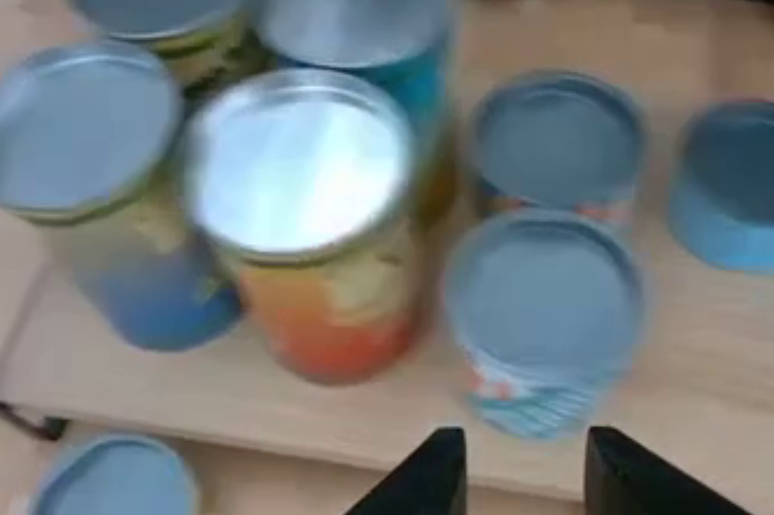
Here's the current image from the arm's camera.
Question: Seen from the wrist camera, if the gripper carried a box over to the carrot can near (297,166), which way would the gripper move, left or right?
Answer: left

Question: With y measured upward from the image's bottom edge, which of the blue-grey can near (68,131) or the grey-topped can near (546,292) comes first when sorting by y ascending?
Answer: the grey-topped can

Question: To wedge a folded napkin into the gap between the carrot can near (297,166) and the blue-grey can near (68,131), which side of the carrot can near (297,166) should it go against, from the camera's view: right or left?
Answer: left

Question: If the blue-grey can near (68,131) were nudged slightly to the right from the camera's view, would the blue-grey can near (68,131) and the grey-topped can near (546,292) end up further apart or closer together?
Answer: closer together

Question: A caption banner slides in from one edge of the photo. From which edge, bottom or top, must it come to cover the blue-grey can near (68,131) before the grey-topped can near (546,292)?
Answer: top

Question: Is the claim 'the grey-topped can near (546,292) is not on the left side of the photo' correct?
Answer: yes

